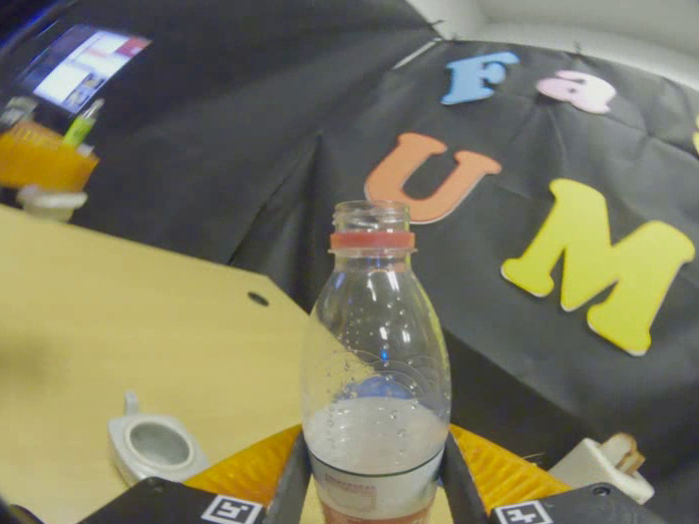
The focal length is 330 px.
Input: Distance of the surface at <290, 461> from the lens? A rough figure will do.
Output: 97 mm
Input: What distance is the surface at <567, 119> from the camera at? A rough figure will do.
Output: 662 mm
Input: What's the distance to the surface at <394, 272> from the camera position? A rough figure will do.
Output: 112 mm
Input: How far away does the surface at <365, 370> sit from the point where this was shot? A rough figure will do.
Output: 100 mm
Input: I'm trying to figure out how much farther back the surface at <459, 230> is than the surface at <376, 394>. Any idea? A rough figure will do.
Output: 597 mm
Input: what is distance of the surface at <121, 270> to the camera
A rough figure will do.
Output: 581 mm
